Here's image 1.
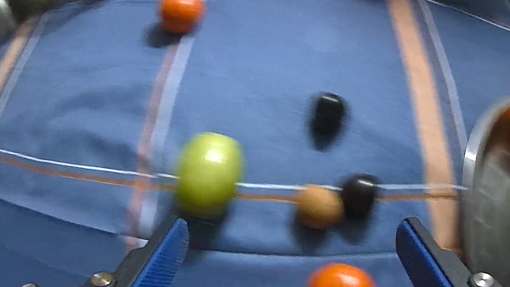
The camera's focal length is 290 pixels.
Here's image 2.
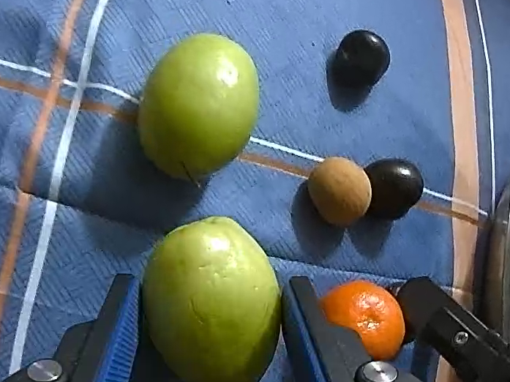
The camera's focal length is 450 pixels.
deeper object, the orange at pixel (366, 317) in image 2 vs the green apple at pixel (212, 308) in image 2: The orange
